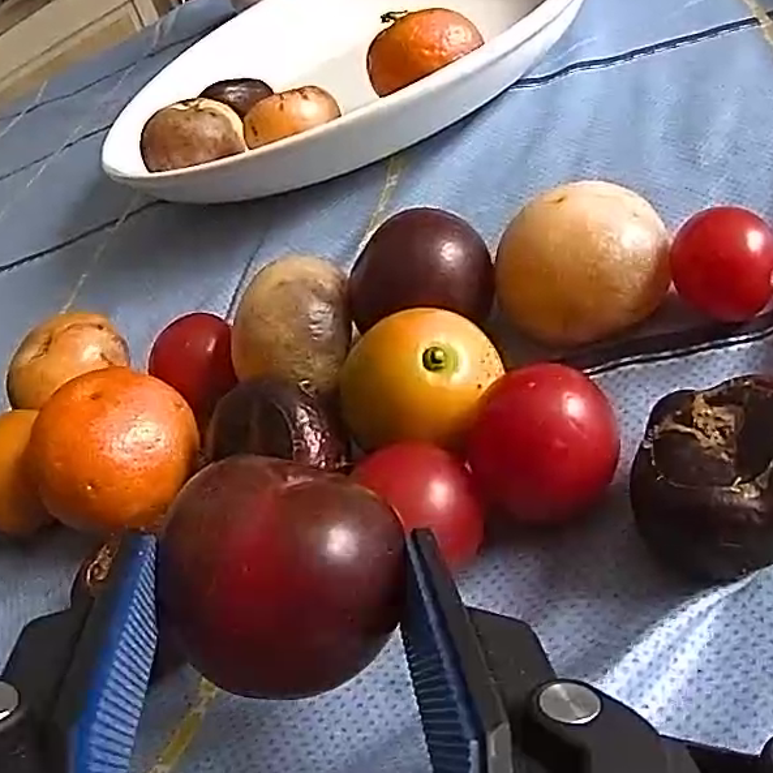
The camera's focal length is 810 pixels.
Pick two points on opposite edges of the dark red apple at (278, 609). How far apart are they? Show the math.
Physical size ≈ 3.6 cm
Opposite edges: (275, 697), (285, 461)
Size in the image = sqrt((285 - 275)^2 + (697 - 461)^2) = 236 px
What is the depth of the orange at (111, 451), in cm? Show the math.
Physical size ≈ 4.4 cm
Opposite edges: (93, 531), (130, 370)
Size in the image = sqrt((130 - 93)^2 + (531 - 370)^2) = 165 px
Distance from the camera = focal length * physical size / size in the image = 810 * 4.4 / 165 = 21.6 cm
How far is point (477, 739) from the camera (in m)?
0.07
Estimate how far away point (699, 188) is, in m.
0.21
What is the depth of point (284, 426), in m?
0.18
